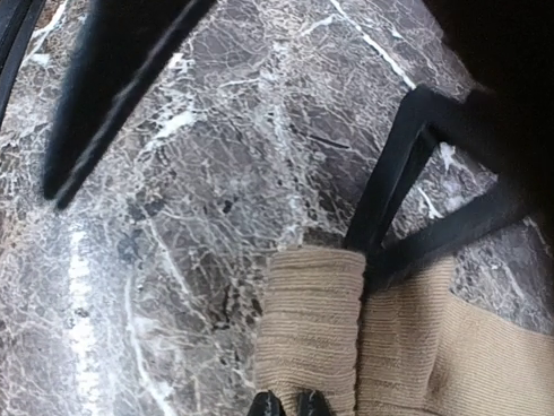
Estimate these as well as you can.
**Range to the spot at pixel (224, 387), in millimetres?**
Roughly 105 mm from the viewpoint.

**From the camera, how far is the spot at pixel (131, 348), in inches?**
Estimated at 4.2 in.

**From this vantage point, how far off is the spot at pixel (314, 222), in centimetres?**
About 13.9 cm from the camera.

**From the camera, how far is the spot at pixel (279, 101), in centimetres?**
16.9 cm.

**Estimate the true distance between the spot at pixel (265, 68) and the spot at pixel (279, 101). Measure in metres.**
Straight line: 0.024 m.

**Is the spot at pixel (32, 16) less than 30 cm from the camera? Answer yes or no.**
Yes.

